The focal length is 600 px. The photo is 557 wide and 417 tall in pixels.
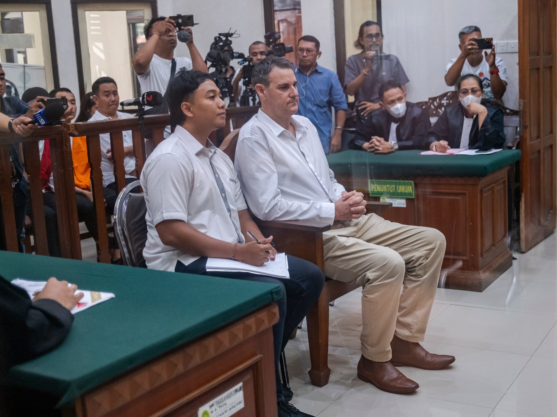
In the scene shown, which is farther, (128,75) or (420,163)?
(128,75)

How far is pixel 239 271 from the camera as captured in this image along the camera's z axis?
1741 mm

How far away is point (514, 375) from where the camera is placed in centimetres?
209

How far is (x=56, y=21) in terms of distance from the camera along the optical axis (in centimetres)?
471

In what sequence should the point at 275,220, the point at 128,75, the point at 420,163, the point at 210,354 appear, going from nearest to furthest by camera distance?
1. the point at 210,354
2. the point at 275,220
3. the point at 420,163
4. the point at 128,75

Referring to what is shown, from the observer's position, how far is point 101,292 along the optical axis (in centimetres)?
126

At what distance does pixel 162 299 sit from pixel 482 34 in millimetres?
3265

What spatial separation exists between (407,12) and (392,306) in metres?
2.44

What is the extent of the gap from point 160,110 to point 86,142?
60 centimetres

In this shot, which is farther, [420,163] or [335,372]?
[420,163]

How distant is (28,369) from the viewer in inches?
37.0

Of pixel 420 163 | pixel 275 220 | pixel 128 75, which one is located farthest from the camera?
pixel 128 75

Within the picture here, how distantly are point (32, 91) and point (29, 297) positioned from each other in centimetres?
284

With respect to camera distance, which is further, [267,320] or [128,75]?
[128,75]

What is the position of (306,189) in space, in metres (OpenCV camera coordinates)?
(0.11, -0.07, 2.28)

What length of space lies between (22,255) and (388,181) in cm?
225

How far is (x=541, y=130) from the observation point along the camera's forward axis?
3865 millimetres

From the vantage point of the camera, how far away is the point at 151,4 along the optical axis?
4.96 metres

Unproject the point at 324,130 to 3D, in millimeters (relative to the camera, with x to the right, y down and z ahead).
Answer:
(309, -522, 3976)

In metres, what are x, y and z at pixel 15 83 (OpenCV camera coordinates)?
(-1.99, -0.95, 4.55)

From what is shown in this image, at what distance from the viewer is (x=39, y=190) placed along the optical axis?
6.93 ft

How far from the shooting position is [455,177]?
3.07 metres

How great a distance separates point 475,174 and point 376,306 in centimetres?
125
